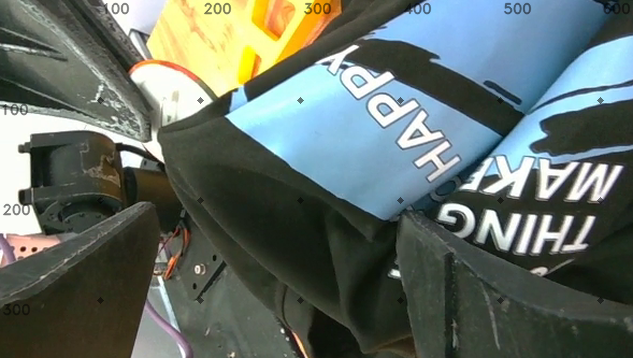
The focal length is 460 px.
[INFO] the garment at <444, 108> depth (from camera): 128 millimeters
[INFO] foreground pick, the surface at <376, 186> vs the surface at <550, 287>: The surface at <550, 287>
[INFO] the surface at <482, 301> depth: 82 millimeters
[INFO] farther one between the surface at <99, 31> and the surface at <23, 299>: The surface at <99, 31>
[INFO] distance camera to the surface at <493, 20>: 127 millimeters
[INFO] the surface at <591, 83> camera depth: 123 millimeters
